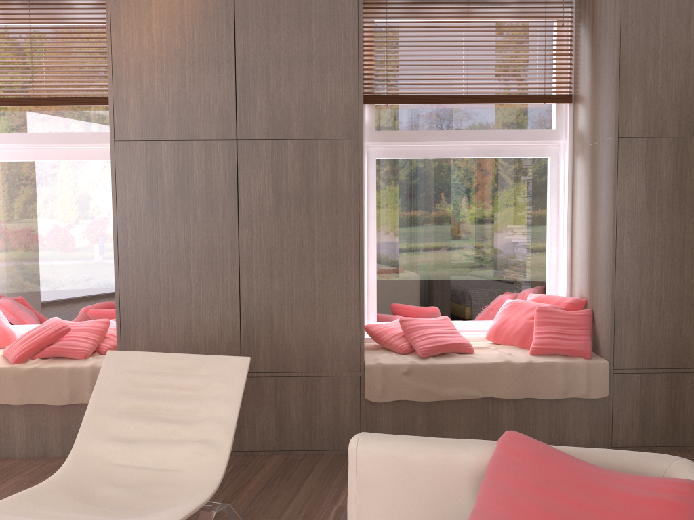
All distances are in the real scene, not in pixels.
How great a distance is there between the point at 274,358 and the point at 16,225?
6.89ft

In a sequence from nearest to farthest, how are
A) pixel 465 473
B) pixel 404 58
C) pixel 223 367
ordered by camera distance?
pixel 465 473
pixel 223 367
pixel 404 58

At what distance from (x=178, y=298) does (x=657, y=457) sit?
102 inches

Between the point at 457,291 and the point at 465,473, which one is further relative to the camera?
the point at 457,291

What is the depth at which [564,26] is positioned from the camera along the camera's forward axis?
12.8 feet

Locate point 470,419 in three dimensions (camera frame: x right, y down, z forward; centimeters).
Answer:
(71, 92, 346)

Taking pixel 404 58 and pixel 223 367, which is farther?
pixel 404 58

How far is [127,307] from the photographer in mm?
3400

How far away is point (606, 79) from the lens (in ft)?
11.4

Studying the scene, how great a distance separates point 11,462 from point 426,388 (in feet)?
7.80

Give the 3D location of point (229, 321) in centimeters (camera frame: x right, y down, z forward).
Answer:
(-67, 35, 341)

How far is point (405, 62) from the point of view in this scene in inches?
157

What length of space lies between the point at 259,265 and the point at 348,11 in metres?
1.49

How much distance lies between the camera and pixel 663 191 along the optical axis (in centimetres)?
339

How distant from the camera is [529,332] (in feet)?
12.2

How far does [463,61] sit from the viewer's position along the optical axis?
3.98 metres

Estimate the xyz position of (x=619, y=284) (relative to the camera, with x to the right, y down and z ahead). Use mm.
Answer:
(1553, 137, 3422)

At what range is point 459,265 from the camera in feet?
13.5

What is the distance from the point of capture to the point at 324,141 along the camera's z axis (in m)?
3.35

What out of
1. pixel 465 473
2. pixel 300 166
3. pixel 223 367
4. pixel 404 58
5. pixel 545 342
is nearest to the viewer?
pixel 465 473

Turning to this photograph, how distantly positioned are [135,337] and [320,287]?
1.09m

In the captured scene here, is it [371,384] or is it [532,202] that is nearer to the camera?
[371,384]

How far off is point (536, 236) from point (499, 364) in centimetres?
111
